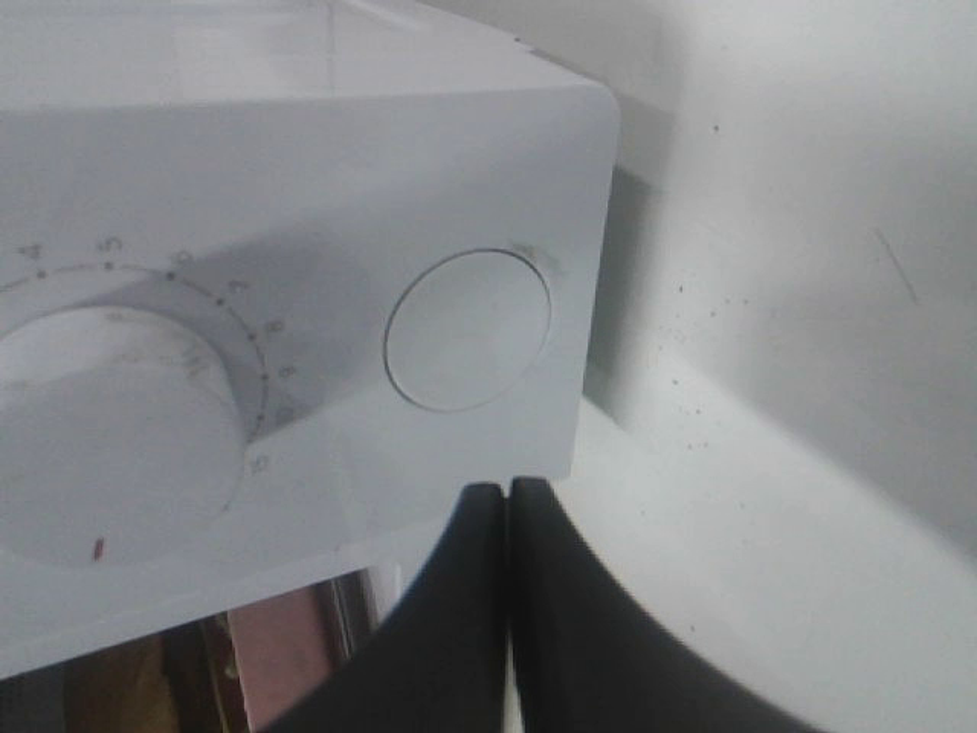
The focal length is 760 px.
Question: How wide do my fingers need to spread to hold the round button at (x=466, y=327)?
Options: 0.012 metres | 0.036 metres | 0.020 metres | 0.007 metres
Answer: 0.036 metres

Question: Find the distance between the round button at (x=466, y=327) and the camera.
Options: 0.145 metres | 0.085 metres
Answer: 0.145 metres

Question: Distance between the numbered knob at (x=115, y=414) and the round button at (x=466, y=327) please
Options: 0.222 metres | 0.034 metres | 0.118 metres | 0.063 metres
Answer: 0.063 metres

